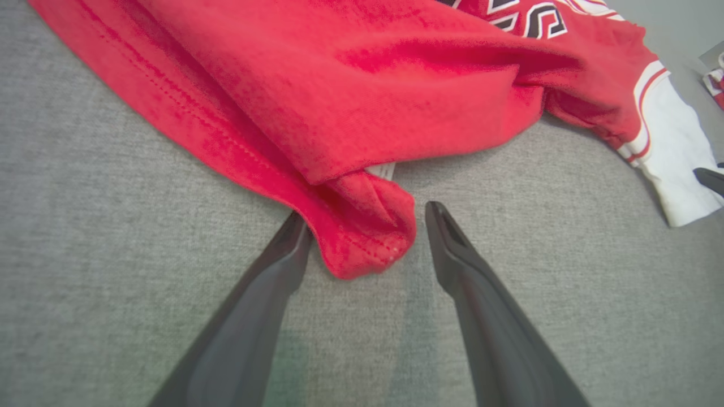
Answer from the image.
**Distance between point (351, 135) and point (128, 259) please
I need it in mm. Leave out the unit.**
79

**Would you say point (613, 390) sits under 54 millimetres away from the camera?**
nope

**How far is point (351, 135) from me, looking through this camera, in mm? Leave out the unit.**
86

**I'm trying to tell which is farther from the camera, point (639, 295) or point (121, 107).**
point (639, 295)

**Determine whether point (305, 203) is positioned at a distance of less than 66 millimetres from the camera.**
nope

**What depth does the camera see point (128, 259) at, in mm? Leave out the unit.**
82

